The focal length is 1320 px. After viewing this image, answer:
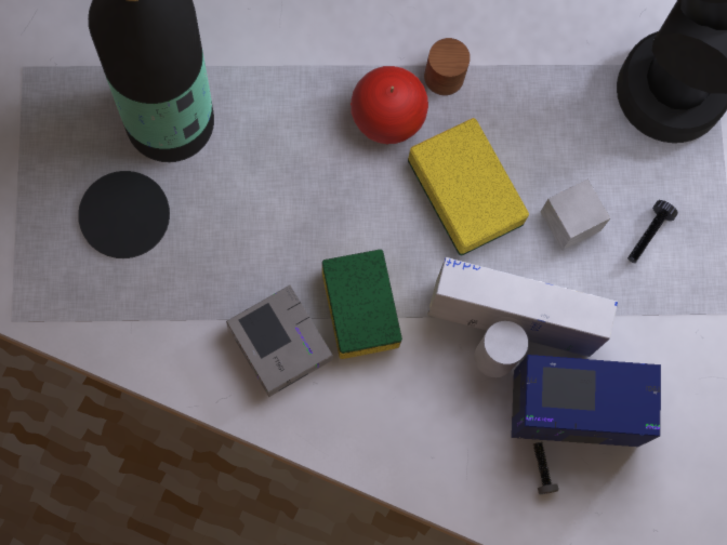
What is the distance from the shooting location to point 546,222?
1296mm

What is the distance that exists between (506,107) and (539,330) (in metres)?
0.245

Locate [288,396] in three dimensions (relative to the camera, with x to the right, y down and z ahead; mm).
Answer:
(-71, 117, 1246)

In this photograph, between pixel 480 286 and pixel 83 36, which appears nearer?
pixel 480 286

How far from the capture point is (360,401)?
1248 millimetres

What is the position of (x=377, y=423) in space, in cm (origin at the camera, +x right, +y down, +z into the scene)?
(1.3, 14.2, 124.4)

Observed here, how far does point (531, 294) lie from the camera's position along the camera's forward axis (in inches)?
46.80

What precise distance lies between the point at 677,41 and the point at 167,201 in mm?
500

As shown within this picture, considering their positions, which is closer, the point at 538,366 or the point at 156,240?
the point at 538,366

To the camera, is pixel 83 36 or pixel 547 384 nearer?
pixel 547 384

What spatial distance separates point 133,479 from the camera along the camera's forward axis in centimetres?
188.6

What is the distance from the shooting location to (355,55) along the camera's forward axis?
4.380 feet

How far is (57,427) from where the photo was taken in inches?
74.78

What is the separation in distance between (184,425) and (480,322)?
0.778 meters

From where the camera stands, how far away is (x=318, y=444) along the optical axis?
1.236 metres

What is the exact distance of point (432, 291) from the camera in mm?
1277

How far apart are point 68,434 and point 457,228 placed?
864 mm
